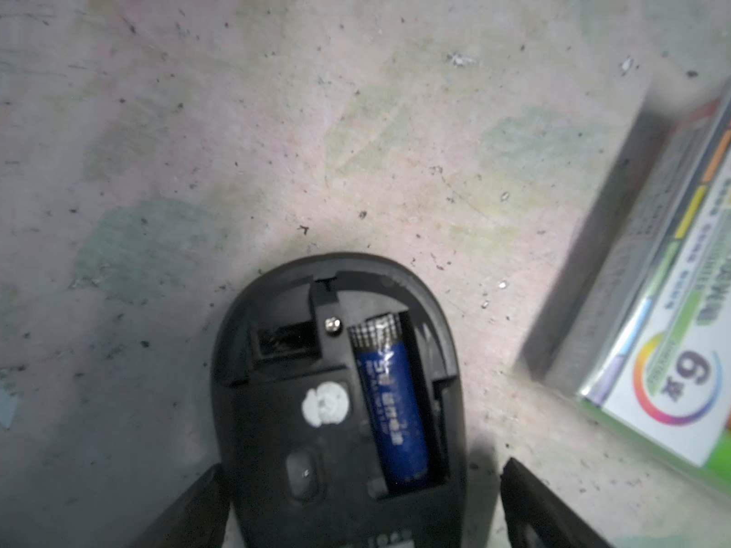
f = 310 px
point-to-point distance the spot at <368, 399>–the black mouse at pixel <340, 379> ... 0.9 centimeters
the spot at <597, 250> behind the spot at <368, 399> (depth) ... 2.5 centimeters
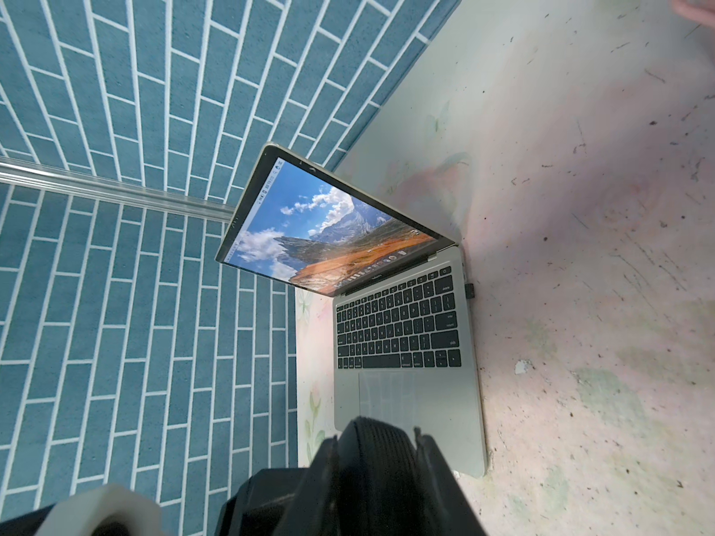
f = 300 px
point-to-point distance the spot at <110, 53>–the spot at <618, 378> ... 67.1 centimeters
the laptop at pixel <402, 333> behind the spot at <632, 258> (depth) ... 18.8 centimeters
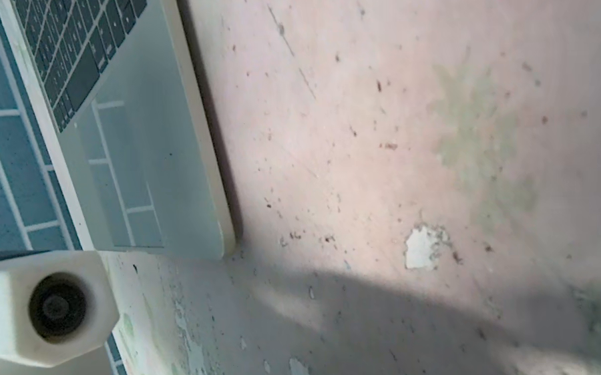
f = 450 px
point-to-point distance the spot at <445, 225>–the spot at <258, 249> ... 10.2 centimeters
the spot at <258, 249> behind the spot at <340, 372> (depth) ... 3.5 centimeters
